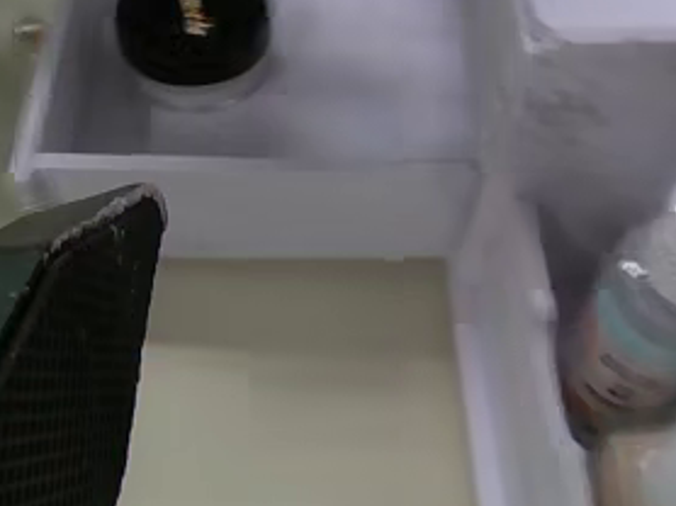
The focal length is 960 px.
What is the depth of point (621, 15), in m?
0.226
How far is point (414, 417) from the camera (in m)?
0.285
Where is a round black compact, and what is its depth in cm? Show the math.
Location: (195, 10)
Edges: (117, 30), (268, 30)
Span in pixels = 268 - 117 = 151 px
Actual span: about 5.0 cm
Distance = focal length * actual span / span in pixels = 960 * 5.0 / 151 = 31.8 cm
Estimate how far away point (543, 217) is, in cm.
26.8
